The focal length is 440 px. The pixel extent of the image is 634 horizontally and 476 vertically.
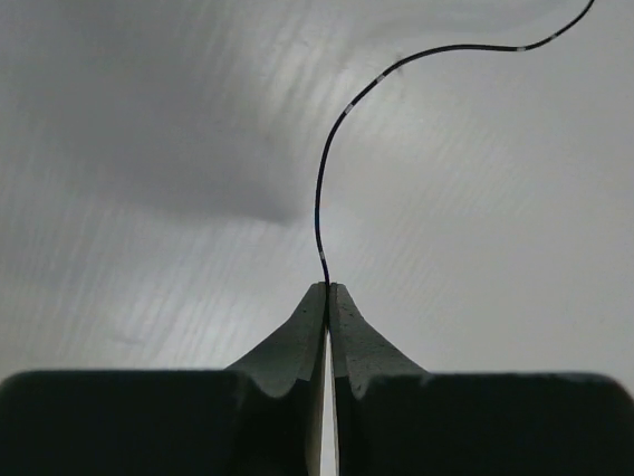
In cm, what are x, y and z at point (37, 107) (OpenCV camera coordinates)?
(-8.2, -3.8, 12.8)

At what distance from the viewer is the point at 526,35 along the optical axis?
0.15 m

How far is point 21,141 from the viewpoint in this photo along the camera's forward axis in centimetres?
13.2

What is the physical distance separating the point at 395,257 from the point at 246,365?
12.3 cm

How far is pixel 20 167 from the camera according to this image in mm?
136

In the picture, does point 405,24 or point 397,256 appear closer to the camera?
point 405,24

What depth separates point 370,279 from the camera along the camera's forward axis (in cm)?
19.4

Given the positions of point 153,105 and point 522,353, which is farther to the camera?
point 522,353

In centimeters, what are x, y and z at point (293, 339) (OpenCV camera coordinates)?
(-0.6, 2.2, 9.3)

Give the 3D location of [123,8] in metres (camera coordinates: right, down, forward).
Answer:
(-0.054, -0.063, 0.121)

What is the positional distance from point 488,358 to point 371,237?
0.402 ft

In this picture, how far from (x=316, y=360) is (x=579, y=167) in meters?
0.17

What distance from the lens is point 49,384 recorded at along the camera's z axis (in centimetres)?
3.3

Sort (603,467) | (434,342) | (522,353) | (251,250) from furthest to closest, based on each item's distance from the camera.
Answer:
(522,353) → (434,342) → (251,250) → (603,467)

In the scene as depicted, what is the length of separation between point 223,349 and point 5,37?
13.6 centimetres

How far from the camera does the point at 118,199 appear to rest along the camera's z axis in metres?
0.15

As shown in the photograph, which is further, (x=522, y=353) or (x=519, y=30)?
(x=522, y=353)

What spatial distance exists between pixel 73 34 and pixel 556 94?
0.17 meters

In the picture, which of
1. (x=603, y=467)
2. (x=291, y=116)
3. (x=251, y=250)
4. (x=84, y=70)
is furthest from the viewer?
(x=251, y=250)

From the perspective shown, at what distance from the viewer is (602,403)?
3.1 cm

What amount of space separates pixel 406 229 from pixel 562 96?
0.263 feet

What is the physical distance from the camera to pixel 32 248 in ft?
0.49

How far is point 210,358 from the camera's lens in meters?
0.20
